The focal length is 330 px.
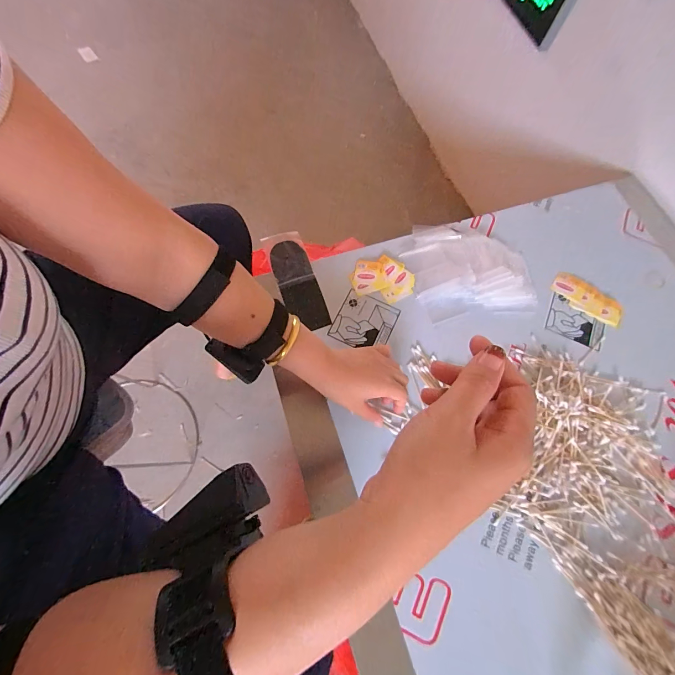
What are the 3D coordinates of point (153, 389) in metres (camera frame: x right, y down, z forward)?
(-0.508, 0.144, 0.916)

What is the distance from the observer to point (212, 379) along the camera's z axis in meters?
0.932

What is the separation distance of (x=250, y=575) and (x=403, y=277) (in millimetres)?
475

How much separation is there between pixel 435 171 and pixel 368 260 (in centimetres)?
89.6

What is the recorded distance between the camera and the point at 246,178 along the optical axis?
1.223m

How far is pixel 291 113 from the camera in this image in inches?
53.76

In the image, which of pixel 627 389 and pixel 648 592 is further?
pixel 627 389

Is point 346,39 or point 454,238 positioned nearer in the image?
point 454,238

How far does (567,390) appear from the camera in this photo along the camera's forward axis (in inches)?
19.46

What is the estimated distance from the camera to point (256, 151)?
1292mm

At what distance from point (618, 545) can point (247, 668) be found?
523 millimetres

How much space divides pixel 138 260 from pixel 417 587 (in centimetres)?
47.9

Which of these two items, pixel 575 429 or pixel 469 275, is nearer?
pixel 575 429

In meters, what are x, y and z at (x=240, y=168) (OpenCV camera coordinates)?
(-0.363, -0.635, 1.248)

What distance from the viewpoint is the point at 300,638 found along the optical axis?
0.140m

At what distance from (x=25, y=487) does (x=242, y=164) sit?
1254mm

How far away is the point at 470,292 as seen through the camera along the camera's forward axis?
0.543 meters

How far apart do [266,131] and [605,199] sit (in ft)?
3.901

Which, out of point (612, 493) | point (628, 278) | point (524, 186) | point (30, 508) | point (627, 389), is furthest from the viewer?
point (524, 186)

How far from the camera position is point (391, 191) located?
1229 millimetres

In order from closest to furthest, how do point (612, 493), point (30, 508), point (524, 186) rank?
point (30, 508), point (612, 493), point (524, 186)

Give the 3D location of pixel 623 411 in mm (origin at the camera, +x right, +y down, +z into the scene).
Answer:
(423, 110, 491)

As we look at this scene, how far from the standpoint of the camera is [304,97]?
139.4 cm
